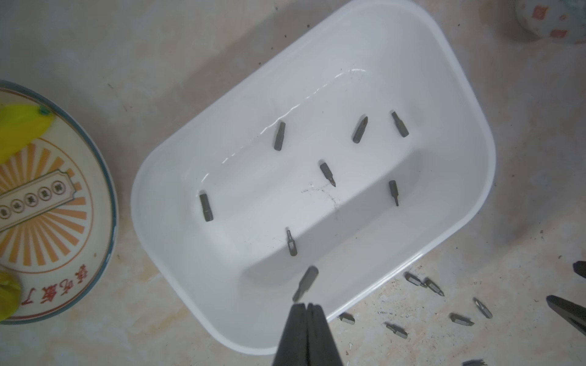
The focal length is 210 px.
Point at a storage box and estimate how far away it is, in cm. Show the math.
Position in the image: (450, 104)
Edge pixels: (172, 285), (462, 72)
Size in the image = √((462 - 172)² + (285 - 72)²) = 360 px
Physical size ≈ 23.7 cm
Distance = focal length · physical size / size in the image = 210 · 23.7 / 360 = 13.8 cm
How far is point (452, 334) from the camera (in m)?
0.225
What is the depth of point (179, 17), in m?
0.183
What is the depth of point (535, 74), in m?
0.200
